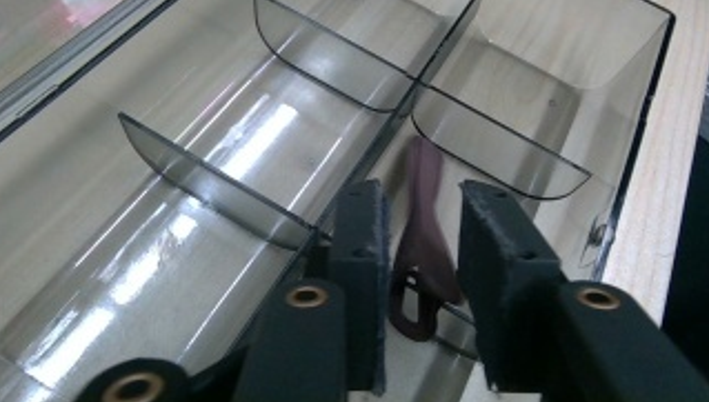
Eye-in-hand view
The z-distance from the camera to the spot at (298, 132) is 163 mm.
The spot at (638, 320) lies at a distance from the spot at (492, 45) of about 158 mm.
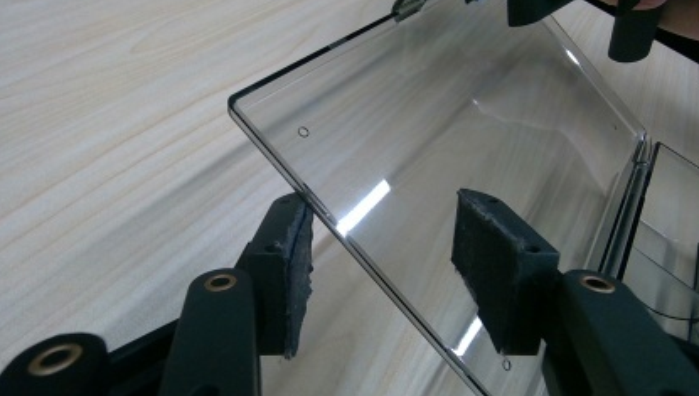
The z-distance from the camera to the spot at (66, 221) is 146 mm.
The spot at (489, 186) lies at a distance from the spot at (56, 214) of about 209 mm.
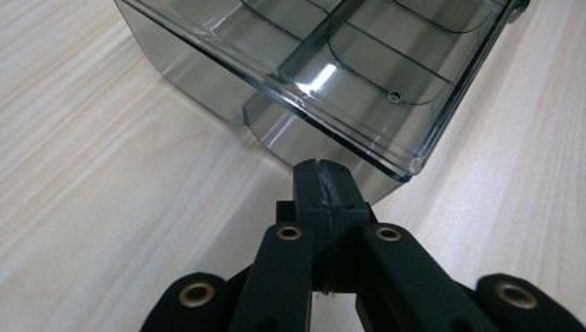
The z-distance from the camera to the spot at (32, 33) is 154 mm.
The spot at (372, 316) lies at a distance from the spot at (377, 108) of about 99 mm.
